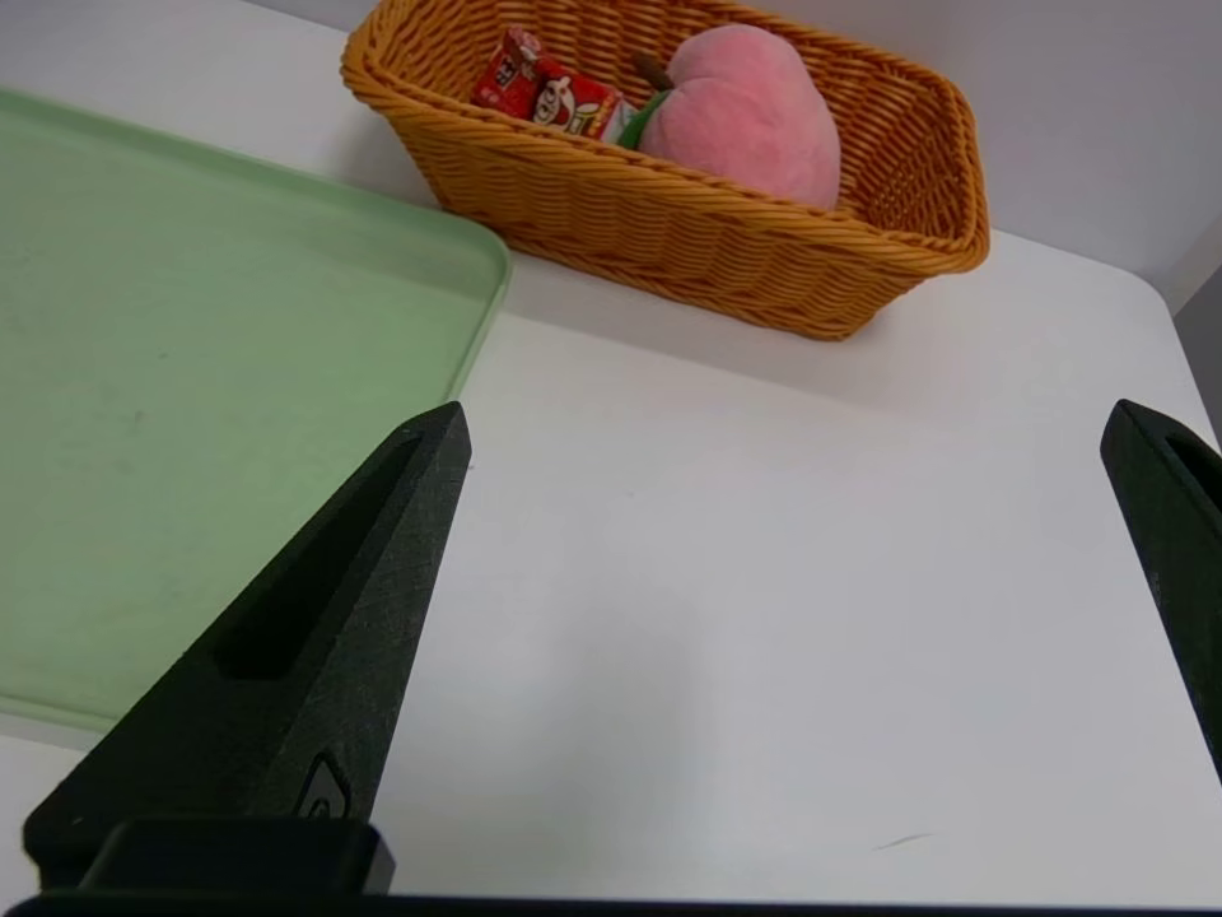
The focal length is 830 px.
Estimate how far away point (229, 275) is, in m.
0.360
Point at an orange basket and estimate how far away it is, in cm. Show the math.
Position in the image: (792, 265)
Endpoints: (348, 44), (988, 237)
Size in pixels = sqrt((988 - 348)**2 + (237 - 44)**2) = 668 px
Physical size ~ 28.8 cm
Depth = focal length * physical size / size in pixels = 830 * 28.8 / 668 = 35.8 cm
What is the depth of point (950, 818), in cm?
29.1
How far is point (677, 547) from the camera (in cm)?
33.4
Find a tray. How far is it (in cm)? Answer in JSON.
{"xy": [181, 313], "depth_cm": 34.1}
